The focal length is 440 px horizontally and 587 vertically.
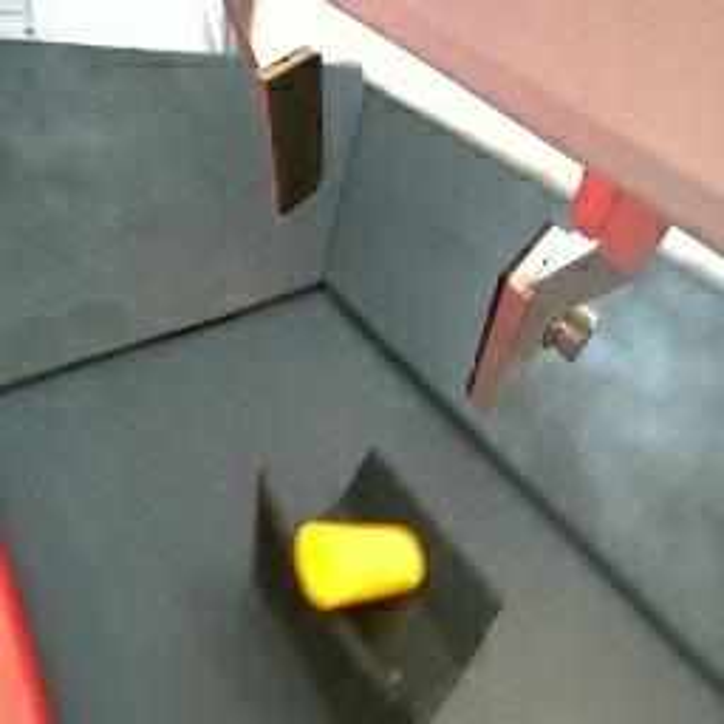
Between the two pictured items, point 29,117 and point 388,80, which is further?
point 388,80

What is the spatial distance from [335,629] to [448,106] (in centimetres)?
52.9

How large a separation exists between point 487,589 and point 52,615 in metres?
0.258

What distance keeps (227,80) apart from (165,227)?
147mm

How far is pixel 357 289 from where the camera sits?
0.508 metres

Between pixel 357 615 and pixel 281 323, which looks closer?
pixel 357 615

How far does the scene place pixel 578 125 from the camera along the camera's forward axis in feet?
0.211

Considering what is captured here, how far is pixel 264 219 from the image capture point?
0.487 meters

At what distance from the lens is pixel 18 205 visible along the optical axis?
1.155 ft

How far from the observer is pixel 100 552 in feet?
0.917

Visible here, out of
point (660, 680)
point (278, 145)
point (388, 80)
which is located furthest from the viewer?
point (388, 80)

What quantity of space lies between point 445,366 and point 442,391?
0.066ft

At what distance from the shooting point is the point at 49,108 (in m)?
0.370

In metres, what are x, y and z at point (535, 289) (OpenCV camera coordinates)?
(0.042, -0.013, 0.102)

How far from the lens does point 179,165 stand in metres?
0.433

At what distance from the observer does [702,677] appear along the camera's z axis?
12.19 inches

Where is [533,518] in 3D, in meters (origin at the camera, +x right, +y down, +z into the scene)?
(0.151, 0.097, 0.371)

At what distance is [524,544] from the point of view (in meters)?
0.352

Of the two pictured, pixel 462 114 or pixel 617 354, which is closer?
pixel 617 354

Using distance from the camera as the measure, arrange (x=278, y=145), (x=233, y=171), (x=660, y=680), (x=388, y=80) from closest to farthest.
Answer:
(x=278, y=145) < (x=660, y=680) < (x=233, y=171) < (x=388, y=80)

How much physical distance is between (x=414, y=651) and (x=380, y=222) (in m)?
0.359

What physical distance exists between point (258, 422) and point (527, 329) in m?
0.300

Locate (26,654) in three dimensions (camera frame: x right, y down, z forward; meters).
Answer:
(-0.161, 0.107, 0.217)
